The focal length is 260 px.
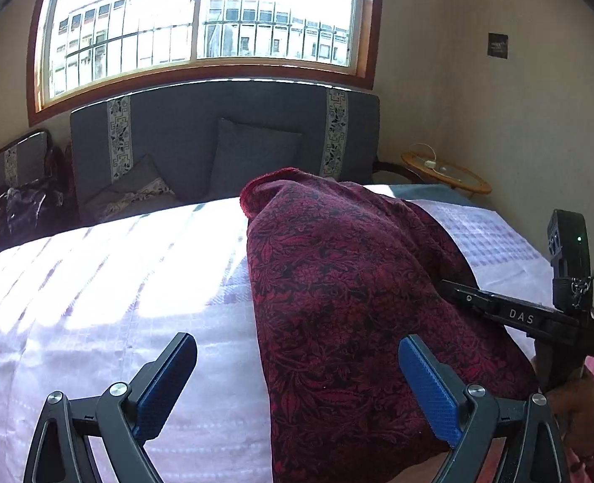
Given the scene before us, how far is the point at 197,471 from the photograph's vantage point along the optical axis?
11.3cm

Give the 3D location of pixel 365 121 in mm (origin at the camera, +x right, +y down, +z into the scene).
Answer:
(344, -616, 1182)

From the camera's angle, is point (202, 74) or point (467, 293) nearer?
point (467, 293)

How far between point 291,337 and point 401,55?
172.6 cm

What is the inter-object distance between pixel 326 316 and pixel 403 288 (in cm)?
6.2

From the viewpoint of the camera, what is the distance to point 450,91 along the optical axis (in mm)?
1342

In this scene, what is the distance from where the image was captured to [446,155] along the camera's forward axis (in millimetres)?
1530

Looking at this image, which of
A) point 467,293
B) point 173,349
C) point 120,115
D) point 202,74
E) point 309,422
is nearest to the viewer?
point 173,349

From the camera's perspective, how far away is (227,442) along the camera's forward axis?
137 mm

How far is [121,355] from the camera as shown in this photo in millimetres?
179

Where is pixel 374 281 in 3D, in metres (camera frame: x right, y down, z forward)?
(0.052, 0.026, 0.166)

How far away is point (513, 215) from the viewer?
3.636 ft

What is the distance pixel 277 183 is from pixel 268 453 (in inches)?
9.52

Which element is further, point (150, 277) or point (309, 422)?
point (150, 277)

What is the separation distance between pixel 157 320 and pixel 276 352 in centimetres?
15.0

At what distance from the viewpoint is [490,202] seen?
125.5cm

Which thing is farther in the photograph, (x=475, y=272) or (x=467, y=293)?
(x=475, y=272)

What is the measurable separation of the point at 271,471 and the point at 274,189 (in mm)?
246

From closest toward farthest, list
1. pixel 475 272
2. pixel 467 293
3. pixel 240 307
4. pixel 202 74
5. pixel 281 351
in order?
pixel 281 351, pixel 467 293, pixel 240 307, pixel 475 272, pixel 202 74

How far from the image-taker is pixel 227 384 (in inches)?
7.00

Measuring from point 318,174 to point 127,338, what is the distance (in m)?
1.145

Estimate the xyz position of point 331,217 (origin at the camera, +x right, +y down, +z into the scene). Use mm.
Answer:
(28, -20, 207)

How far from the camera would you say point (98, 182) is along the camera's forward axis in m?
0.903
